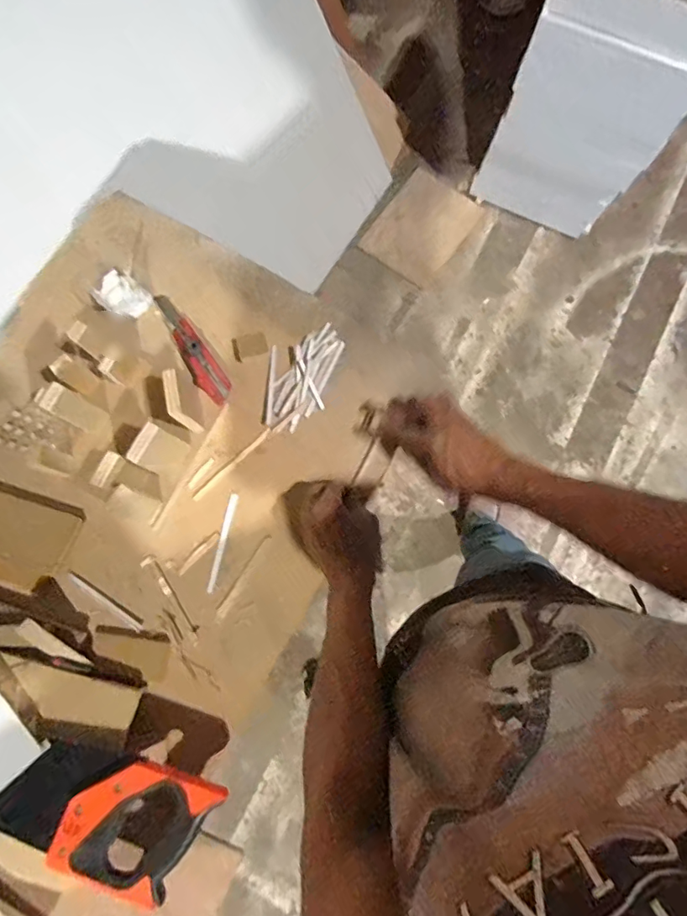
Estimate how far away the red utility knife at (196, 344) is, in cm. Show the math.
Opposite edges: (160, 295), (225, 403)
True size across the view ≈ 16.1 cm
Size in pixels = √((225 - 160)² + (403 - 295)²) = 126 px
Focal length ≈ 490 px
Distance from the camera = focal length × true size / size in pixels = 490 × 16.1 / 126 = 62.6 cm
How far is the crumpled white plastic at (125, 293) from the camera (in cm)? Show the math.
Opposite edges: (101, 278), (146, 312)
True size across the view ≈ 7.3 cm
Size in pixels = √((146 - 101)² + (312 - 278)²) = 56 px
Distance from the camera = focal length × true size / size in pixels = 490 × 7.3 / 56 = 63.9 cm
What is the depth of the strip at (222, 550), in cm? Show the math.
Opposite edges: (235, 493), (208, 594)
True size across the view ≈ 12.3 cm
Size in pixels = √((235 - 208)² + (594 - 493)²) = 105 px
Distance from the camera = focal length × true size / size in pixels = 490 × 12.3 / 105 = 57.4 cm
